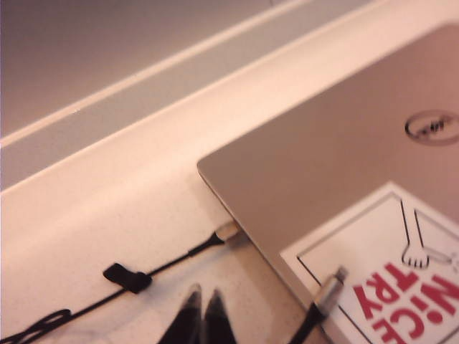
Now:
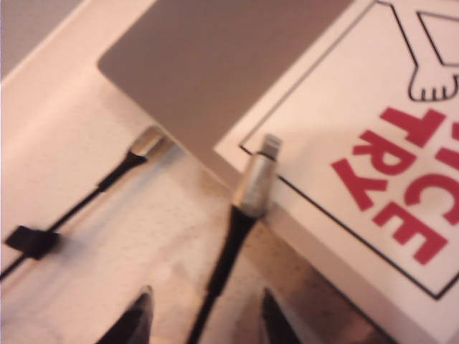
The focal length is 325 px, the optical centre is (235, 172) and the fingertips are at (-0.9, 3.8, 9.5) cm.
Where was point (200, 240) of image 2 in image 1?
[254, 310]
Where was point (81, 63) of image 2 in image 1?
[173, 149]
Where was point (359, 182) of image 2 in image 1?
[367, 302]
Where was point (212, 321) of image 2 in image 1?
out of view
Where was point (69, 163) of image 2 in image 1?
[158, 225]
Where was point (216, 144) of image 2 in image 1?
[282, 251]
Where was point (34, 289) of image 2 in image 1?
[123, 315]
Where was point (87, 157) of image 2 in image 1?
[173, 225]
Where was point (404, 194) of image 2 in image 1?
[390, 316]
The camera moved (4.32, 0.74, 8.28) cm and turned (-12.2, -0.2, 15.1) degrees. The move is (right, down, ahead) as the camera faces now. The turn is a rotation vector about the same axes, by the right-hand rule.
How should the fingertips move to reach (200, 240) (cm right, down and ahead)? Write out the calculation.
Same point in image 1: (254, 310)
Lens distortion: small
Corrected for the turn = (254, 310) rotated by (12.2, 0.2, -15.1) degrees = (278, 226)
Shift in x = 278 - 200 = 78 px
Pixels from centre = 278 - 235 = 43 px
Depth = (focal length * move right - pixels from centre * move ahead) / shift = (325 * 4.32 - 43 * 8.28) / 78 = (1404 - 356.04) / 78 = 1047.96 / 78 = 13.4 cm
Right of the camera = (x - centre x) * depth / focal length = (200 - 235) * 13.4 / 325 = -1.4 cm
Down from the camera = (y - centre y) * depth / focal length = (240 - 172) * 13.4 / 325 = 2.8 cm
From the fingertips = (right, down, depth) - fingertips = (-1.4, 2.8, 13.4) - (-0.9, 3.8, 9.5) = (-0.5, -1.0, 3.9) cm
Is that point where the fingertips would close? no
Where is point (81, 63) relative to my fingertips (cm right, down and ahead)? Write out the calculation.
Same point in image 1: (173, 149)
Lens distortion: small
Corrected for the turn = (173, 149) rotated by (12.2, 0.2, -15.1) degrees = (159, 96)
Shift in x = 159 - 81 = 78 px
Pixels from centre = 159 - 235 = -76 px
Depth = (focal length * move right - pixels from centre * move ahead) / shift = (325 * 4.32 - (-76) * 8.28) / 78 = (1404 - (-629.28)) / 78 = 2033.28 / 78 = 26.1 cm
Right of the camera = (x - centre x) * depth / focal length = (81 - 235) * 26.1 / 325 = -12.4 cm
Down from the camera = (y - centre y) * depth / focal length = (63 - 172) * 26.1 / 325 = -8.8 cm
From the fingertips = (right, down, depth) - fingertips = (-12.4, -8.8, 26.1) - (-0.9, 3.8, 9.5) = (-11.5, -12.6, 16.6) cm
Is that point where the fingertips would close? no
